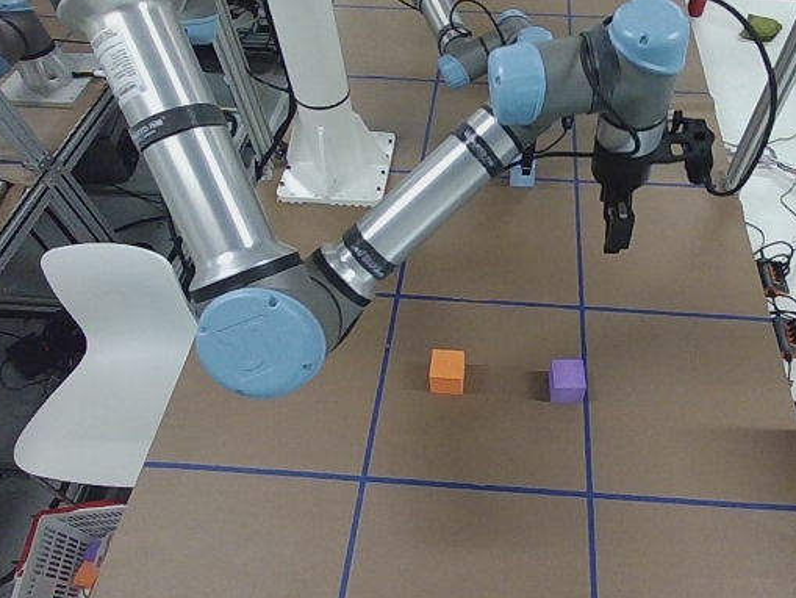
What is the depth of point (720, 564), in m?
0.936
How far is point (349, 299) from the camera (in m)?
0.713
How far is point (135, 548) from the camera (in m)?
0.951
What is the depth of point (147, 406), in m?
1.530
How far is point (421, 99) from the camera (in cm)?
165.4
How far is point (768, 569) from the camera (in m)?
0.932
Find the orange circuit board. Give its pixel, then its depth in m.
(790, 331), 1.276 m
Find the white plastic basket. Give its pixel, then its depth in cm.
(63, 550), 166.0 cm
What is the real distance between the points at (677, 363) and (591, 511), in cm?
35.8
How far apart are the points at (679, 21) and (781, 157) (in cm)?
131.3
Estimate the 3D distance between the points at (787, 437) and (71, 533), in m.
1.886
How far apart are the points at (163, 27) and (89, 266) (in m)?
1.130
